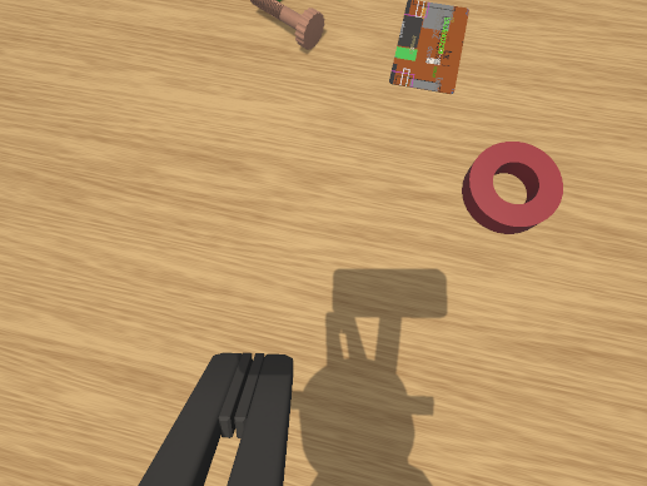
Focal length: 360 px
How far off is the card at pixel (429, 46) from whoever took this picture, in millimetres?
298
Give me the range from the camera to the bolt at pixel (303, 24). [millimetres]
283
the depth at pixel (8, 362), in millimetres?
268
Guess how far pixel (134, 336) is from the lens. [millimetres]
264
Tell me the distance from the camera to pixel (422, 104). [millimetres]
287
Tell me the distance from the camera to pixel (333, 266). [millimetres]
262
Distance from the bolt at pixel (303, 24) to the card at pixel (429, 46), in millimetres?
107
So how far away from us is pixel (304, 142) in this picture, in millimetres?
288
